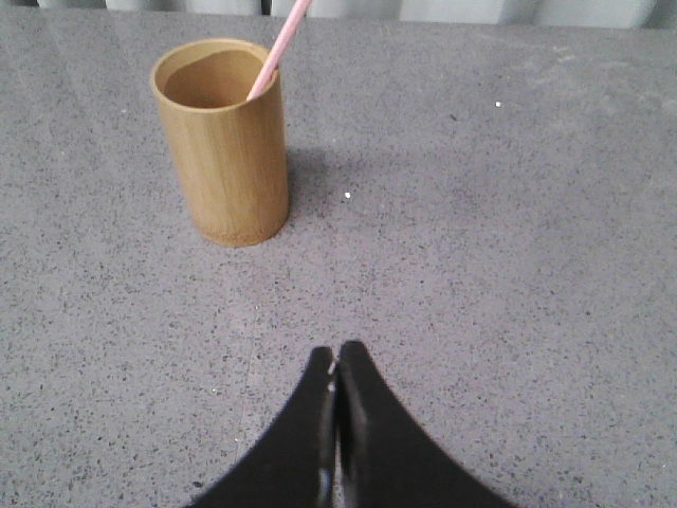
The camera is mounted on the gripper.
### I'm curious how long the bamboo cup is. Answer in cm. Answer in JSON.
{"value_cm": 15}

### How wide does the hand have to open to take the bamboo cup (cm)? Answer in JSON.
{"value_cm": 8}

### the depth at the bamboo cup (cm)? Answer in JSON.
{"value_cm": 32}

